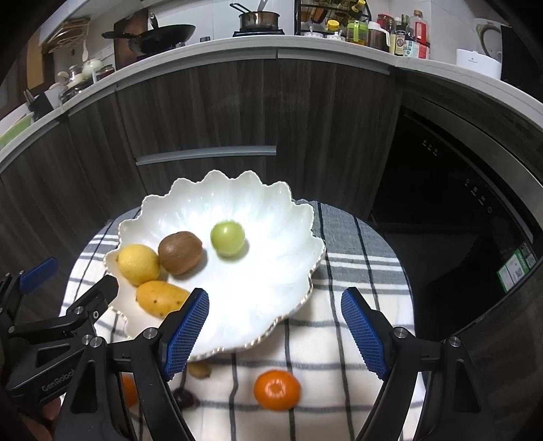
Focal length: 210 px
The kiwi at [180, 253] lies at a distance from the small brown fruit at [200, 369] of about 14.3 centimetres.
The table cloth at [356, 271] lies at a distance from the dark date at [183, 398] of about 27.4 centimetres.
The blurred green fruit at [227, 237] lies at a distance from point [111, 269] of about 16.7 centimetres.
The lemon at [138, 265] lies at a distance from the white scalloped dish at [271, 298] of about 17.0 centimetres.
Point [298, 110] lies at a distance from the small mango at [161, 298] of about 63.6 centimetres.
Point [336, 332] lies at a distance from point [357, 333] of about 15.6 centimetres.
